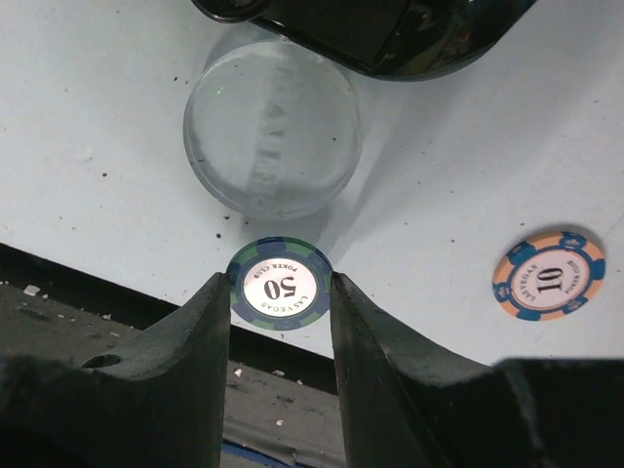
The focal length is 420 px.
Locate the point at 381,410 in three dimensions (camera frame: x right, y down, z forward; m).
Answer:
(0.011, 0.027, 0.065)

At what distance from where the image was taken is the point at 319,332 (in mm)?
183

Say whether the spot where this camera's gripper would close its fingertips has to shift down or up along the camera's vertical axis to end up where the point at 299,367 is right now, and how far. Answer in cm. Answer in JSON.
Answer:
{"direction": "down", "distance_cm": 4.3}

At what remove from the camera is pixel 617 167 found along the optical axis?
147 mm

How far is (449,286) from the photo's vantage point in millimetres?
171

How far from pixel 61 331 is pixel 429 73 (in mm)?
179

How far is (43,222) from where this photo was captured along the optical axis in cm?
15.5

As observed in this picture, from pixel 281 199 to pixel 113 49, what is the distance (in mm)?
72

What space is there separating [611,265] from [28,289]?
23.4 cm

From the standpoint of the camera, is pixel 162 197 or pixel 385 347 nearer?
pixel 385 347

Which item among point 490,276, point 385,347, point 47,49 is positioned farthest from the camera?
point 490,276

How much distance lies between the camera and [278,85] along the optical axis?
129 millimetres

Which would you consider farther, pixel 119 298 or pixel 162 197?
pixel 119 298

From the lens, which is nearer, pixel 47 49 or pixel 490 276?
pixel 47 49

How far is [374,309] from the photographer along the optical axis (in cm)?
10.9

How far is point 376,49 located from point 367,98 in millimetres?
24

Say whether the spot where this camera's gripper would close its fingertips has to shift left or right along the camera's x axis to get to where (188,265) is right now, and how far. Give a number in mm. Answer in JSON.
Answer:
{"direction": "left", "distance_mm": 39}

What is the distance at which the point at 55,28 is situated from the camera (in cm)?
12.3

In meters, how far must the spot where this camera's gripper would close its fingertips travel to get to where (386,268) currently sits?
0.044

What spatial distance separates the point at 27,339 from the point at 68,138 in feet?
0.332

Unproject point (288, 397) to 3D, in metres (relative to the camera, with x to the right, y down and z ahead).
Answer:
(-0.012, 0.078, 0.199)

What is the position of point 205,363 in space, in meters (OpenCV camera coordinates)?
(-0.022, 0.026, 0.084)

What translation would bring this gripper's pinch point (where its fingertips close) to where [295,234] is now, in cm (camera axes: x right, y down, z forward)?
(0.5, -1.8, 0.9)

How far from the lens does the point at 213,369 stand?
94mm

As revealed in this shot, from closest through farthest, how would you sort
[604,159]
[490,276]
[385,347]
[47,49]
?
[385,347] < [47,49] < [604,159] < [490,276]

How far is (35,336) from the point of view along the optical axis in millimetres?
180

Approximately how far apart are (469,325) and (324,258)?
0.078 m
